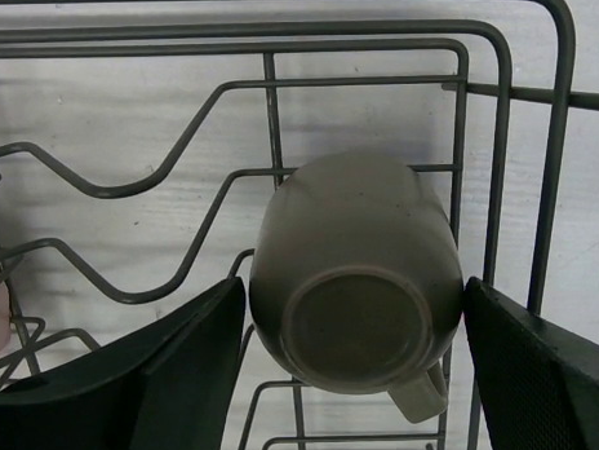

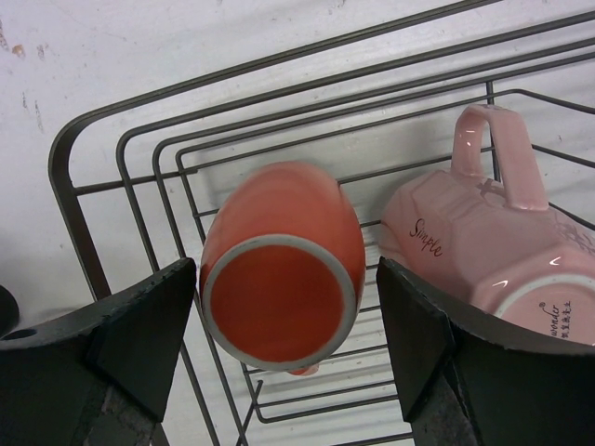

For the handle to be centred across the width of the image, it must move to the left.
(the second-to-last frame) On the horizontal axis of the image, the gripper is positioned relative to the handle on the left.
